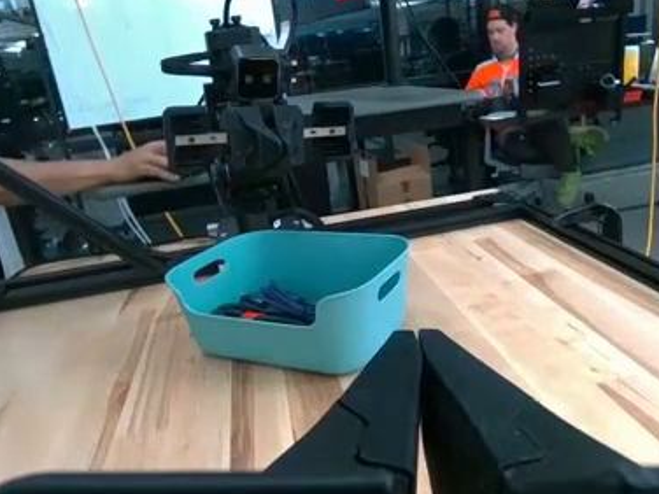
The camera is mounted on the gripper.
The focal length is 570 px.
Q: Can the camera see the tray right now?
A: Yes.
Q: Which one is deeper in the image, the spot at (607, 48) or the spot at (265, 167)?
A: spot at (607, 48)
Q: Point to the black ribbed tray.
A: Not visible.
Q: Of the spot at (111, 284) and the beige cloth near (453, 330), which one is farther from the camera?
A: Can't see any beige cloth.
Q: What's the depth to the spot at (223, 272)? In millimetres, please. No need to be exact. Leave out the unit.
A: 585
